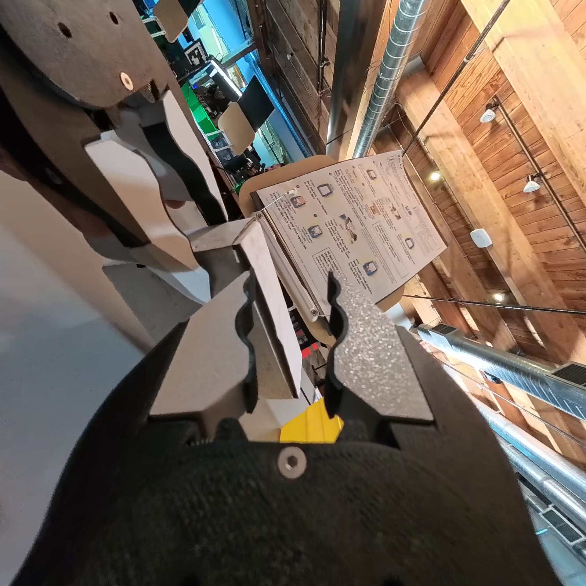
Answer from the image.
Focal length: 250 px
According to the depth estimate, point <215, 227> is 183 mm from the camera.
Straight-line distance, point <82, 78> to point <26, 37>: 15 mm.
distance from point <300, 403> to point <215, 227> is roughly 507 mm
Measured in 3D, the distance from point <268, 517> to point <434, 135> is 4105 mm.
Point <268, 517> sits 43 mm from the camera.
